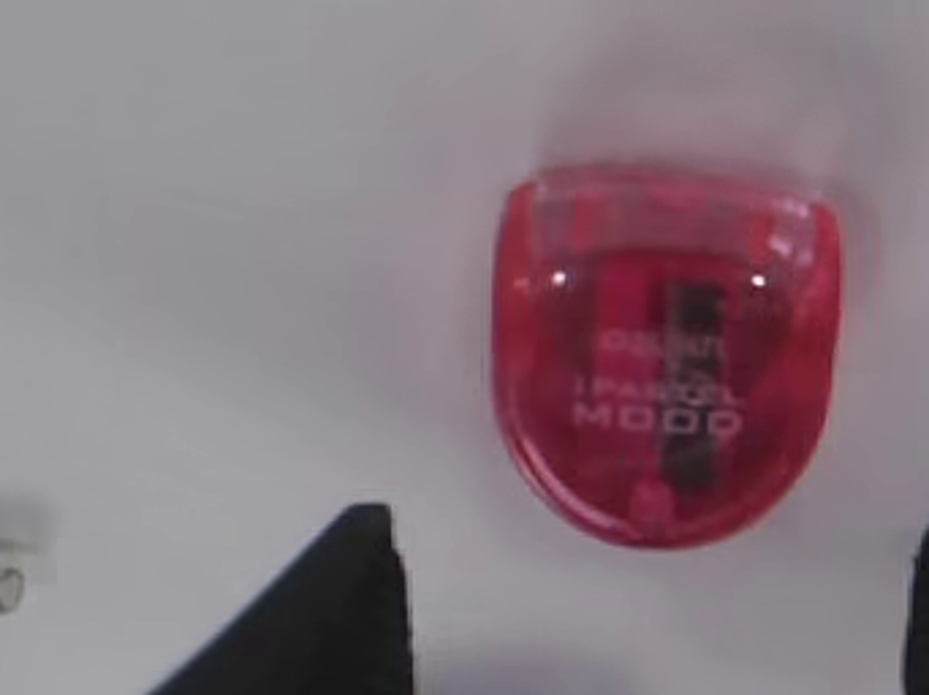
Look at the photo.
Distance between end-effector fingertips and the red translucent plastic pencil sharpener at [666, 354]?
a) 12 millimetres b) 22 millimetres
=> b
